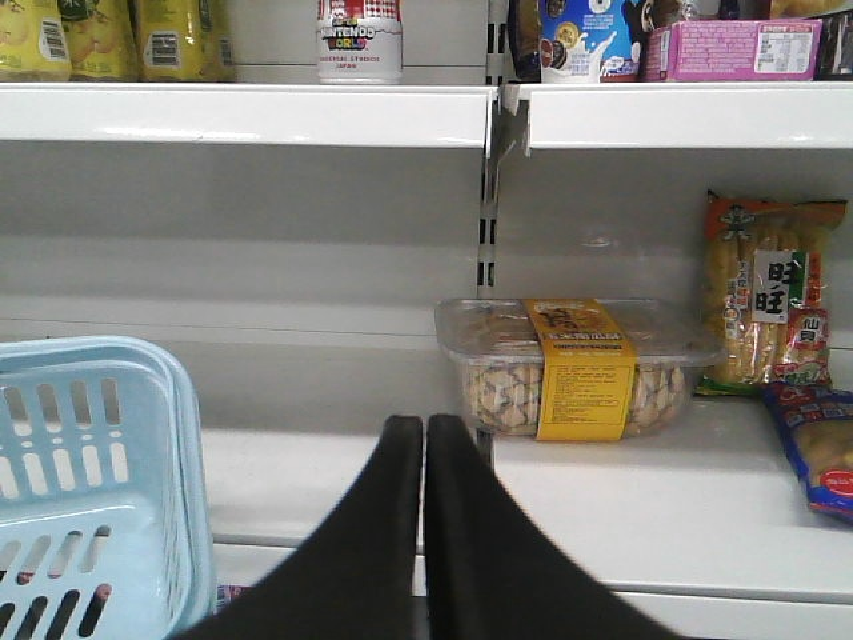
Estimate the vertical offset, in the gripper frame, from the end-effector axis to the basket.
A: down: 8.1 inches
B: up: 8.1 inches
A: down: 8.1 inches
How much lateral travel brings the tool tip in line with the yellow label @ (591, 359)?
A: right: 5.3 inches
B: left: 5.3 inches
A: right: 5.3 inches
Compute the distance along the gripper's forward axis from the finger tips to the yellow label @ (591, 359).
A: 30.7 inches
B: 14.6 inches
B: 14.6 inches
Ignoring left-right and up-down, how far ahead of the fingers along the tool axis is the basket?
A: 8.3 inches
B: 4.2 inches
A: 8.3 inches
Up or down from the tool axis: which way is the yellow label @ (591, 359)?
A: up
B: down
B: down
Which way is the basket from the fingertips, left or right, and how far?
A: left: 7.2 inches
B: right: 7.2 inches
A: left: 7.2 inches
